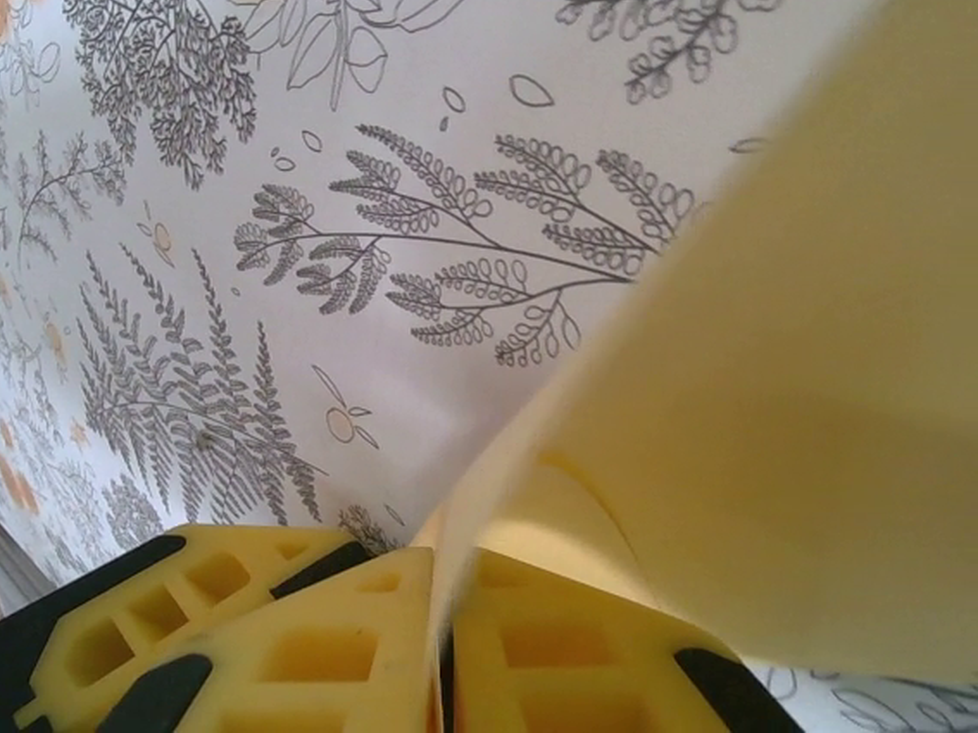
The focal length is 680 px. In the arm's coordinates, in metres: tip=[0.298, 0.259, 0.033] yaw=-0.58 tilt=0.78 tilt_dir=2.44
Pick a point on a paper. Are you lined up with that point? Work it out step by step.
Paper: pixel (771, 371)
Where the gripper would land, going straight down: (534, 503)
Gap right in the picture ≈ 0.030 m
Gap up in the picture ≈ 0.032 m
Picture right, in the arm's axes = (cos(yaw), sin(yaw)) = (cos(-0.58), sin(-0.58)) = (0.836, -0.548)
Picture up, in the arm's axes = (-sin(yaw), cos(yaw)) = (0.548, 0.836)
Move = gap right × picture right + gap up × picture up = 0.030 × (0.836, -0.548) + 0.032 × (0.548, 0.836) = (0.043, 0.010) m
New position = tip + move = (0.298, 0.259) + (0.043, 0.010) = (0.341, 0.269) m
Distance to move = √(0.043² + 0.010²) = 0.044 m
Lined up (within 0.02 m)? 0.044 ≥ 0.02, so no
